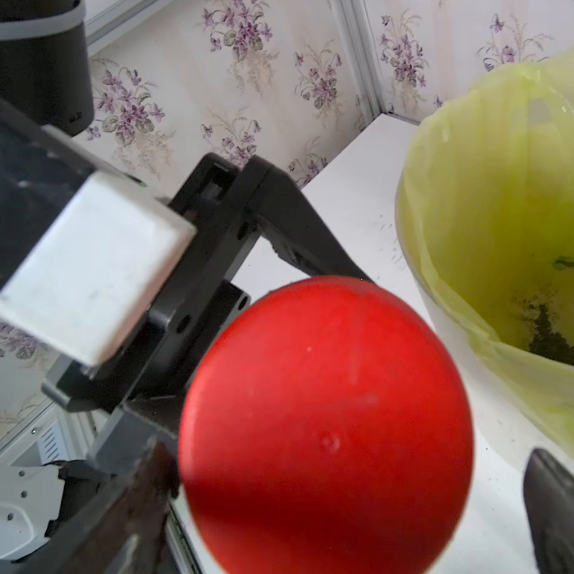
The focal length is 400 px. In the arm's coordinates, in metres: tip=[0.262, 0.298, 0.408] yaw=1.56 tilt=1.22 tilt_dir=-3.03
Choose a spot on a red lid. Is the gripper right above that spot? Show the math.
Red lid: pixel (328, 429)
Going straight down, the gripper lands at: (345, 471)
Error right in the image ~ 0.001 m
Error up in the image ~ 0.003 m
Image right, in the arm's axes = (cos(yaw), sin(yaw)) = (cos(1.56), sin(1.56)) = (0.011, 1.000)
Image up, in the arm's axes = (-sin(yaw), cos(yaw)) = (-1.000, 0.011)
Move = error right * image right + error up * image up = 0.001 * (0.011, 1.000) + 0.003 * (-1.000, 0.011) = (-0.003, 0.001) m
New position = tip + move = (0.262, 0.298) + (-0.003, 0.001) = (0.259, 0.299) m
Length of the move = sqrt((-0.003)**2 + 0.001**2) = 0.003 m
Lined up (within 0.02 m)? 0.003 < 0.02, so yes
